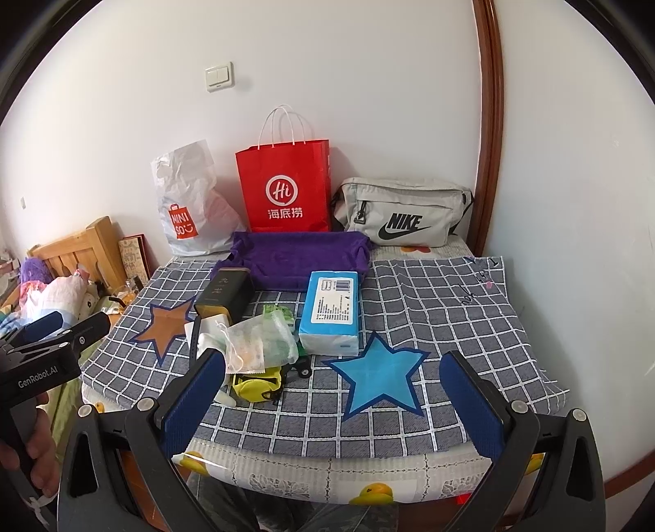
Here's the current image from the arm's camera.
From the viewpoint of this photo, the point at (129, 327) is 0.431 metres away.
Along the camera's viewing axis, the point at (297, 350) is 0.364 metres out.
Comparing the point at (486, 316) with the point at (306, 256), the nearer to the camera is the point at (486, 316).
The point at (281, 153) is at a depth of 0.563 metres.
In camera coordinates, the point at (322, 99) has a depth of 0.579 metres.
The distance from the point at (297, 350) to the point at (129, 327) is 0.418 metres.
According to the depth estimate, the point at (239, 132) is 0.628 metres from the camera.
